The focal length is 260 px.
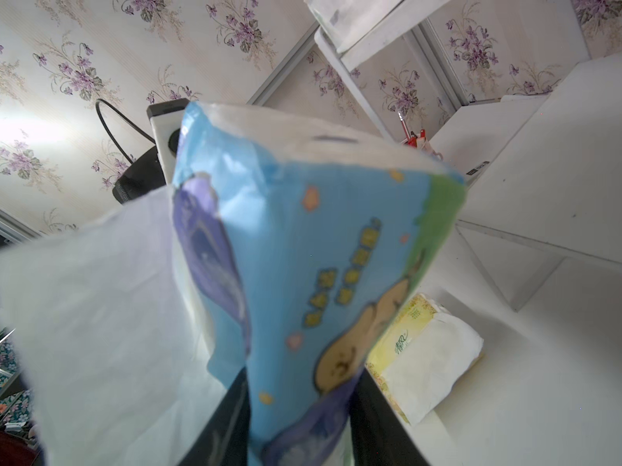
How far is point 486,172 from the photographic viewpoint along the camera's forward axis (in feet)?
0.88

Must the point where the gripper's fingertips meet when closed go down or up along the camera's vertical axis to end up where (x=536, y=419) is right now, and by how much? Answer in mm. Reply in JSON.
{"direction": "down", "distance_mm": 115}

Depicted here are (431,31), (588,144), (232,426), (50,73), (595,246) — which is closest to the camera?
(232,426)

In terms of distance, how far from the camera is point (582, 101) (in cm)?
24.2

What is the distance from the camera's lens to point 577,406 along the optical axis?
24.7cm

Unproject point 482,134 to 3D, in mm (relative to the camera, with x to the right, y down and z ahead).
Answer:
(369, -199, 583)

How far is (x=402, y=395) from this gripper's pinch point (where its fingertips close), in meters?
0.28

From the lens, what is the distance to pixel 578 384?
0.26 m

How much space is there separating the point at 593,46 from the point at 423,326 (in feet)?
1.72

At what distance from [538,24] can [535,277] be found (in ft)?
1.46

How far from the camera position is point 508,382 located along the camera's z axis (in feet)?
0.95

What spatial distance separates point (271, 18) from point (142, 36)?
0.952 feet

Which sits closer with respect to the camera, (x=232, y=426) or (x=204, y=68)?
(x=232, y=426)

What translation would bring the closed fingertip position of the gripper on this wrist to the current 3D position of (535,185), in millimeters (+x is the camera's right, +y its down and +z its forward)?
(187, -87, 127)

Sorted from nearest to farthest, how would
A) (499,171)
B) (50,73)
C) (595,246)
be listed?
(595,246)
(499,171)
(50,73)

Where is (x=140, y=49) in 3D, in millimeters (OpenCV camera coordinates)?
(-380, -382, 561)

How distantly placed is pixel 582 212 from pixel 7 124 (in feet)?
3.15

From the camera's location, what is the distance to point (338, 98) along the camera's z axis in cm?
69.7

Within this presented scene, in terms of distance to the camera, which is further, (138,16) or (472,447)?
(138,16)

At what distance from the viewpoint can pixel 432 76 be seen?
720 mm

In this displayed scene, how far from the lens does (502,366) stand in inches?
11.91

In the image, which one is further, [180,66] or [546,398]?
[180,66]

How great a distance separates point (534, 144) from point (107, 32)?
2.553 feet

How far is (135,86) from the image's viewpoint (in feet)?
1.91

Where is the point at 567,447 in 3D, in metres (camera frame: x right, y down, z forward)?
(0.220, 0.172, 0.236)

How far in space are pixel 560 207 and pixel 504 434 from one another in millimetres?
214

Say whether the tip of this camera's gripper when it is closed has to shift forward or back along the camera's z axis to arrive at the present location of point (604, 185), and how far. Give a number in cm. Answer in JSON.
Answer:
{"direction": "forward", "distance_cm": 9.1}
